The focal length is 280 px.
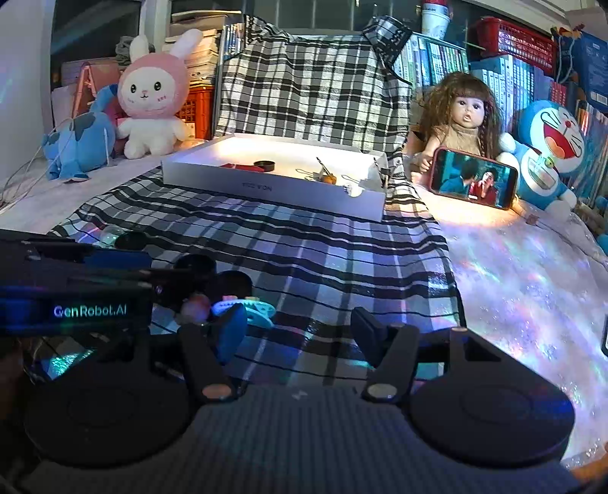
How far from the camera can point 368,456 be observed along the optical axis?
37mm

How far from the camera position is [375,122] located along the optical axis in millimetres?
503

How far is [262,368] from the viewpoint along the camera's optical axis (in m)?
0.148

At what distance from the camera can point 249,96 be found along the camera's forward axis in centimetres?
52.8

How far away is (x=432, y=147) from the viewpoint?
1.523 ft

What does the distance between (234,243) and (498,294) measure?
0.810 ft

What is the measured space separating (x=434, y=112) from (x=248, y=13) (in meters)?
0.726

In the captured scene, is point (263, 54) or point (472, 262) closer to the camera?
point (472, 262)

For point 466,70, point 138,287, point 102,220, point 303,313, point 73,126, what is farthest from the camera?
point 466,70

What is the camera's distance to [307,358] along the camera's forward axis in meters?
0.157

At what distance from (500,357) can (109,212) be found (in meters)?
0.375

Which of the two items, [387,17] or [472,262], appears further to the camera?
[387,17]

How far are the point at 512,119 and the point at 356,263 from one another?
0.578m

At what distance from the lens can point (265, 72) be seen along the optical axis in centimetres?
51.3

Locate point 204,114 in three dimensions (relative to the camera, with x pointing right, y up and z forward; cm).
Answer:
(-22.3, 29.6, 59.0)

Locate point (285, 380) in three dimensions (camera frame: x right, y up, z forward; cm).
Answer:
(-0.8, -7.6, 14.2)

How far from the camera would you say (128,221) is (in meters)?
0.275

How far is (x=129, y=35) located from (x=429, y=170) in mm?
986

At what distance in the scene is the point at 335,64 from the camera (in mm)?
488

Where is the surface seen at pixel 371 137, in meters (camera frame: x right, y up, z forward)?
(0.136, 0.200, 0.510)

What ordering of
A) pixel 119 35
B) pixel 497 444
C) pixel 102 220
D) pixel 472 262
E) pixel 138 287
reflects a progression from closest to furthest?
pixel 497 444
pixel 138 287
pixel 472 262
pixel 102 220
pixel 119 35

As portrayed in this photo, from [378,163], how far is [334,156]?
0.081 metres

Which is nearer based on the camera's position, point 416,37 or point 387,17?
point 387,17
